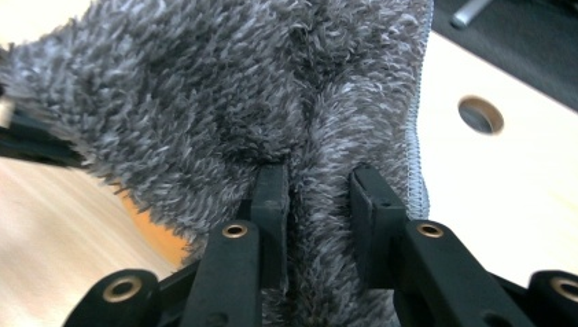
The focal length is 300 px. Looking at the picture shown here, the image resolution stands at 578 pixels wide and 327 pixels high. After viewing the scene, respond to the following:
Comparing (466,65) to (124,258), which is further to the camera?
(466,65)

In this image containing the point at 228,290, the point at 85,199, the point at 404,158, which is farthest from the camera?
the point at 85,199

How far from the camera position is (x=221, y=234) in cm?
6.6

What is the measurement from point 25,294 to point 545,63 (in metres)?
1.832

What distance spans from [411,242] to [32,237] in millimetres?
248

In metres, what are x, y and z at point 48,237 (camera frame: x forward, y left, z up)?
(0.205, 0.166, -0.051)

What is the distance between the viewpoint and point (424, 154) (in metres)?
0.278

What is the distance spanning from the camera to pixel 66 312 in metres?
0.186

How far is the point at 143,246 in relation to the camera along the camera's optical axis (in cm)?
21.0

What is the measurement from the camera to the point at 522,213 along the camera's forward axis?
263 mm

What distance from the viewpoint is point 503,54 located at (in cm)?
132.9

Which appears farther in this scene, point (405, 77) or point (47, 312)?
point (47, 312)

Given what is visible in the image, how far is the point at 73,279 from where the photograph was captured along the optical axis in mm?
195

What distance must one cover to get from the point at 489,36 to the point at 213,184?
1.710 m

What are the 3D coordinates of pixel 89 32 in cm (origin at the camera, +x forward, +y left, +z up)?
(6.0, 4.1, 2.7)

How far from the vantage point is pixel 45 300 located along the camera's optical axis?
0.188 m

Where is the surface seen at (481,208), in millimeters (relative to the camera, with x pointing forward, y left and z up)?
(260, -168, -39)

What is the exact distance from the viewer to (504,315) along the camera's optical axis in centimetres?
4.5

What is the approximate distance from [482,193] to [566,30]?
1837 mm

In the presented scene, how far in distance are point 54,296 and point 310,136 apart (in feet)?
0.676

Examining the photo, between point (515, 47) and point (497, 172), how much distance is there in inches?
58.08

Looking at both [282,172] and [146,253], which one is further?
[146,253]

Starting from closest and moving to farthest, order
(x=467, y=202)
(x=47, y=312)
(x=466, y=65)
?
(x=47, y=312) → (x=467, y=202) → (x=466, y=65)
